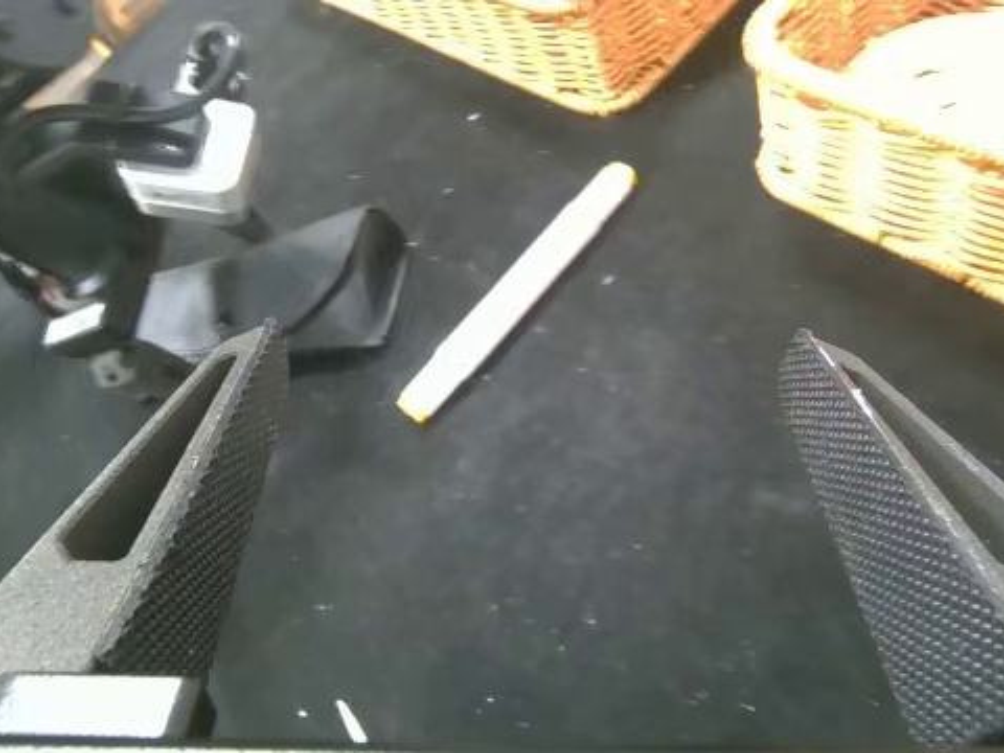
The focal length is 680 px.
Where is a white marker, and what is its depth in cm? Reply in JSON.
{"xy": [555, 249], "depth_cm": 31.4}
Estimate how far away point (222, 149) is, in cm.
24.7
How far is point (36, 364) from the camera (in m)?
0.463
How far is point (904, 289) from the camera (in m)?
0.246
